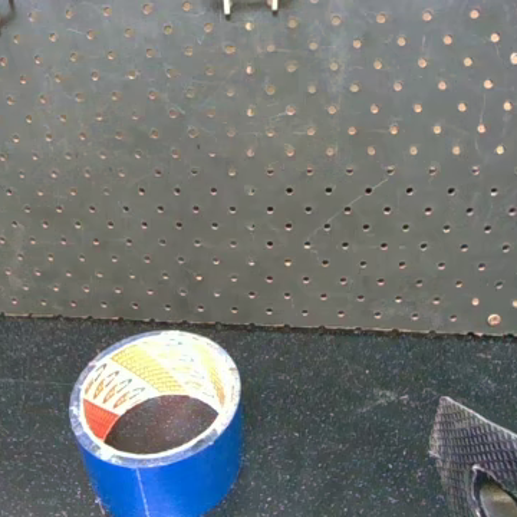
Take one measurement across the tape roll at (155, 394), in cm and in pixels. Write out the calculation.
Real span ≈ 8.2 cm
Edges: (71, 422), (240, 422)
Apparent span = 240 - 71 = 169 px
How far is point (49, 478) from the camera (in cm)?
25.6
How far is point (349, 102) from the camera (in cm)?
28.7
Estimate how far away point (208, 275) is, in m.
0.345
